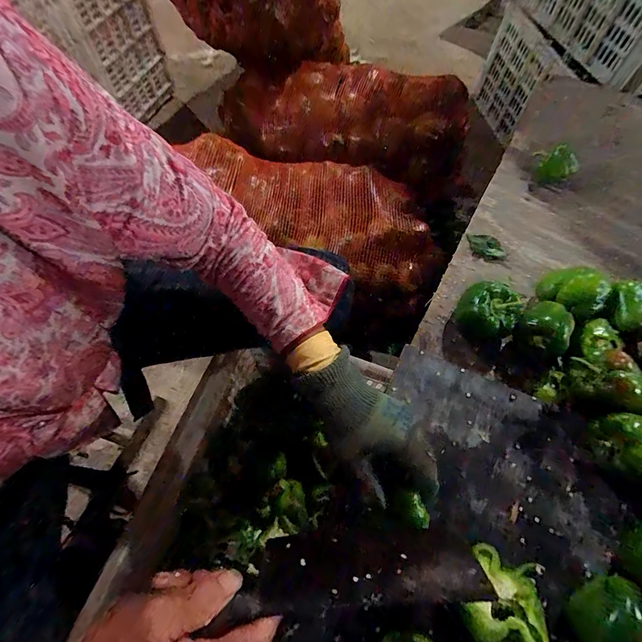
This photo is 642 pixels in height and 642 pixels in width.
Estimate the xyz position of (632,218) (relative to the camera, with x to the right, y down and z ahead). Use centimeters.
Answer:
(52.5, -17.3, 59.2)

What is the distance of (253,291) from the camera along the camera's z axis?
33.7 centimetres

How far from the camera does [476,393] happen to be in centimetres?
43.2

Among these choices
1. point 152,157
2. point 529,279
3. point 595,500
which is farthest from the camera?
point 529,279

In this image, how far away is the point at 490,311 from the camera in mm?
444

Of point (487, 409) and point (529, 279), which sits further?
point (529, 279)

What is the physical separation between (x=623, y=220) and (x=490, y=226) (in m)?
0.236

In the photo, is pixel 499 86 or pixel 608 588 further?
pixel 499 86

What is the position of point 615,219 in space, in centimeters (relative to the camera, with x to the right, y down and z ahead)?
(49.4, -17.0, 58.9)

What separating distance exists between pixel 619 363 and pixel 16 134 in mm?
544

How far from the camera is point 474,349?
0.472 metres

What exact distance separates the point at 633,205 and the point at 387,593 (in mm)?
727

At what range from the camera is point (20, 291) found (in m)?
0.207

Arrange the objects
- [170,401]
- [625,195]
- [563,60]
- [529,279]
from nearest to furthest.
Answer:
[529,279] → [625,195] → [170,401] → [563,60]

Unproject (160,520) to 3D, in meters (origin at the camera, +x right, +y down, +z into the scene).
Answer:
(-0.217, 0.270, 0.476)

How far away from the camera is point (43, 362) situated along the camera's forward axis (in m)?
0.242

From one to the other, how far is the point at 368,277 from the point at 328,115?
17.41 inches

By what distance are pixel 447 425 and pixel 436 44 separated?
172.7 cm

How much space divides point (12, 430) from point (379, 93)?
936 millimetres

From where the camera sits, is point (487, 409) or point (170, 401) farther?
point (170, 401)

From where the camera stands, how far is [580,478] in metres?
0.393

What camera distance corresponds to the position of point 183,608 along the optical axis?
222 millimetres

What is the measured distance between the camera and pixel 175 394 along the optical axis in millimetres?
779
